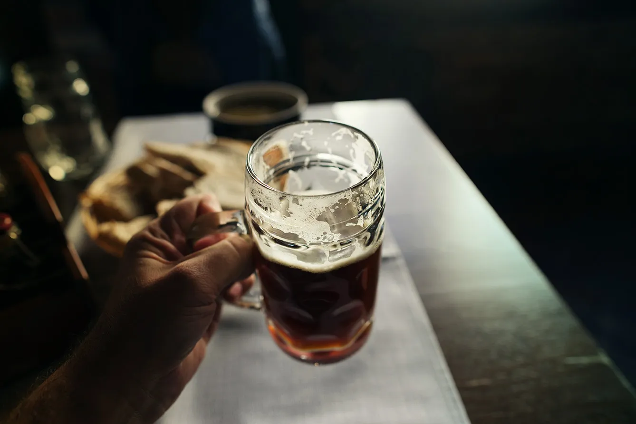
Q1. Looking at this picture, how long is the dark ceramic bowl at (252,108)?
[A] 19 cm
[B] 10 cm
A1. [B]

Q2. depth of the dark ceramic bowl at (252,108)
[A] 62 cm
[B] 38 cm
[C] 101 cm
A2. [A]

Q3. The beer mug at (312,235): how wide?
[A] 28 cm
[B] 13 cm
A3. [B]

Q4. Estimate the camera's range to the beer mug at (312,235).
[A] 21 cm
[B] 37 cm
[C] 12 cm
A4. [B]

